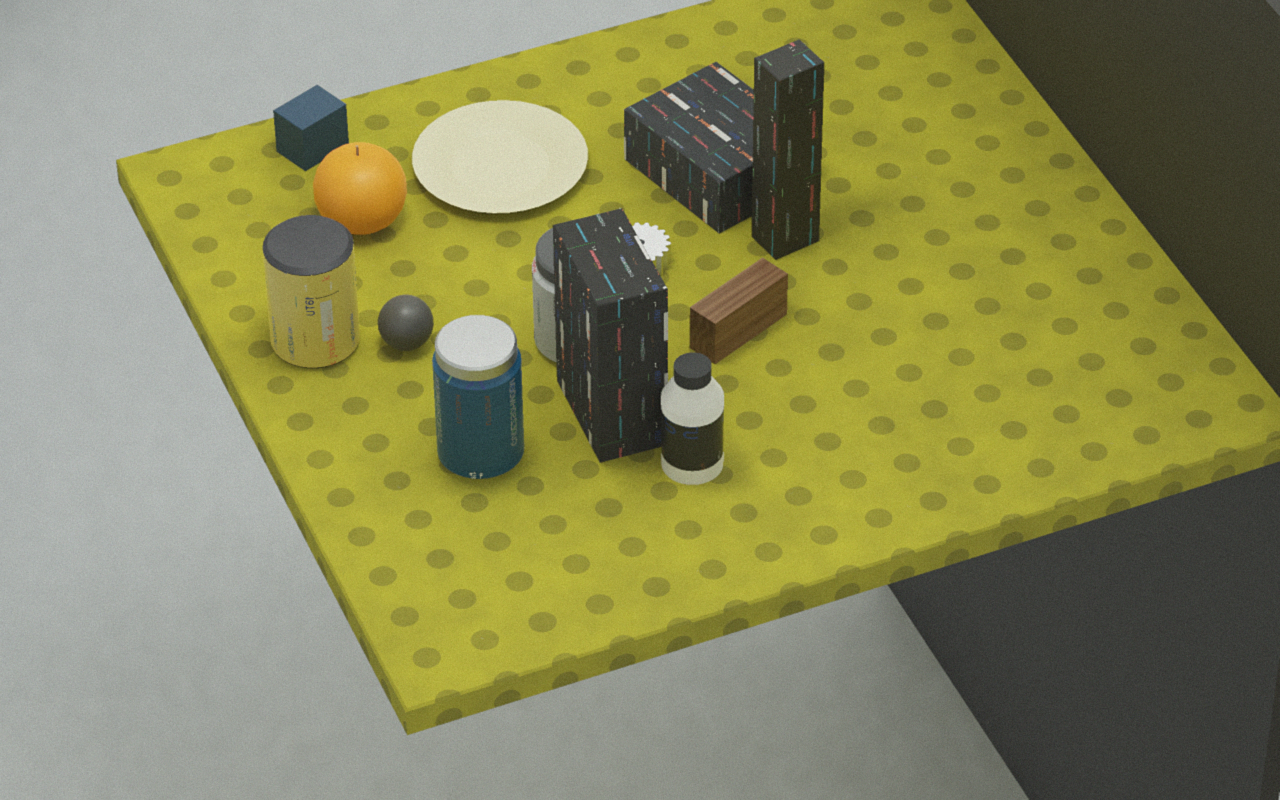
For this image, is the plate at column 499, row 156 less than 30 feet away from the camera? True or false?
True.
How far away from the viewer does the spot at pixel column 346, row 269 sit (feet)?
About 11.2 feet from the camera.
Estimate, in the real 3D scene, the distance from the spot at pixel column 985, row 782 to the block at column 738, row 310. Answer in feet.
Close to 3.2 feet.
Need depth of the box at column 610, row 333 from the camera. Answer in feet.
10.8 feet.
